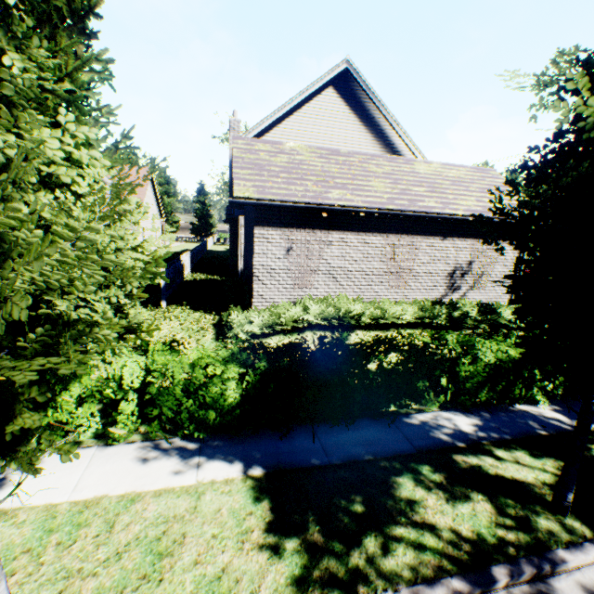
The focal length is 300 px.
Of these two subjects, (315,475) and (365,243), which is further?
(365,243)

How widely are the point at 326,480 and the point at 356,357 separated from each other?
2205mm

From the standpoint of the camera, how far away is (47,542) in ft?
12.1

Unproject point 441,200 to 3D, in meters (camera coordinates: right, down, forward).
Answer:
(5.06, -3.40, 10.42)

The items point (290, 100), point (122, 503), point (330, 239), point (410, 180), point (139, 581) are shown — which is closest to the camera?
point (139, 581)

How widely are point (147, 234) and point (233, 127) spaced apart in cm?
1517

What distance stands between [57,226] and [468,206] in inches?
456

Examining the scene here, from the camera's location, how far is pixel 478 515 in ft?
14.3

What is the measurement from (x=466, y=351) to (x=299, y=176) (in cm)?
699

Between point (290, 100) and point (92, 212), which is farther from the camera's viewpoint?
point (290, 100)

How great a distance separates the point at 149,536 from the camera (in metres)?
3.82

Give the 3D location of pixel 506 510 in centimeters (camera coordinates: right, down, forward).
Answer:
(316, 321, 448)

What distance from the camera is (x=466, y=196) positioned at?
36.0 ft

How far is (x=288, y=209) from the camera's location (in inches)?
352

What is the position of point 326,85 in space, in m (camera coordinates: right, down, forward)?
(1.52, -10.96, 15.42)

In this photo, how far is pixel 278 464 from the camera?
16.9 ft

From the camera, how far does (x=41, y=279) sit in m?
2.01

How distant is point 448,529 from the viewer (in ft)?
13.5

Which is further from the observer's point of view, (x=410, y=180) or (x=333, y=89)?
(x=333, y=89)

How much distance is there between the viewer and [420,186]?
1082 cm

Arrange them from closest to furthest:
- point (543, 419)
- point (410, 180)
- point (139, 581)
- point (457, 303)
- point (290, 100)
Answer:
point (139, 581), point (543, 419), point (457, 303), point (410, 180), point (290, 100)

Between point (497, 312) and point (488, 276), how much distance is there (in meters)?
1.40

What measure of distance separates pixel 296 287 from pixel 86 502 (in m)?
6.88
